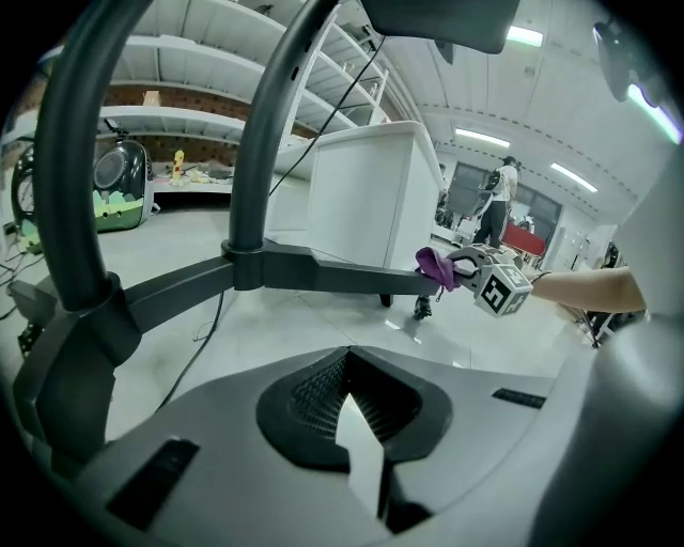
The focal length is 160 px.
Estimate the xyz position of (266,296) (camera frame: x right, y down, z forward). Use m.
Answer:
(-0.171, 0.058, 0.333)

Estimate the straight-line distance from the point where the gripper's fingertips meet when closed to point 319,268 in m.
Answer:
0.17

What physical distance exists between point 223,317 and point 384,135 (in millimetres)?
495

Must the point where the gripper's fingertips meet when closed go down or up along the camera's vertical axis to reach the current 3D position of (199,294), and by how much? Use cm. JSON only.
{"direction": "up", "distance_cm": 2.5}

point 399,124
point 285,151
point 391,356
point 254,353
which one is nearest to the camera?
point 391,356

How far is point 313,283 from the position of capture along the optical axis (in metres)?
0.27

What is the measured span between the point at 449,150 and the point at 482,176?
1303 mm

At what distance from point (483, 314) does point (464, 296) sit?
141 mm

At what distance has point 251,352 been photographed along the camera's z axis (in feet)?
0.68

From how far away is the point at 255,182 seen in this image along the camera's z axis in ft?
0.55

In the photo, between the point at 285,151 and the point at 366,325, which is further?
the point at 285,151

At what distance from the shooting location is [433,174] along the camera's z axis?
1.465 ft

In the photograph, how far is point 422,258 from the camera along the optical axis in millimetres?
378

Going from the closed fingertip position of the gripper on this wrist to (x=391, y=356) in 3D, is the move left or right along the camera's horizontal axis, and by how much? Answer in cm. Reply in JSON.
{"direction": "right", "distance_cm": 2.1}

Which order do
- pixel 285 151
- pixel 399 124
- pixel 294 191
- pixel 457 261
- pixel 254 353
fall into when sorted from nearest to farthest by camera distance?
pixel 254 353 → pixel 399 124 → pixel 457 261 → pixel 285 151 → pixel 294 191

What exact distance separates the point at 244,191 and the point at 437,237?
523.6 cm

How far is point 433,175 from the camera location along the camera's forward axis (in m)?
0.45

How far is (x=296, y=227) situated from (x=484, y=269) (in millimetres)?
723

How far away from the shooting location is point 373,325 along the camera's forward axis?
34.7 cm

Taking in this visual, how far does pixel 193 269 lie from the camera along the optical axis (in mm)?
151

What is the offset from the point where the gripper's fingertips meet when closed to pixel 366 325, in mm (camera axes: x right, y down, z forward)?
(39, 67, 230)

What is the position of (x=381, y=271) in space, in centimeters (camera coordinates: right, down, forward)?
(7.0, 0.3, 30.5)

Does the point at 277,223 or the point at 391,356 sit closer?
the point at 391,356

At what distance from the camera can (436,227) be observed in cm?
437.5

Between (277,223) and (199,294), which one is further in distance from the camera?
(277,223)

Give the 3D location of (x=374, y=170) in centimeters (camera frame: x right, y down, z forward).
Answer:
(6.8, -22.7, 32.8)

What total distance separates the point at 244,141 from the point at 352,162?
0.28 meters
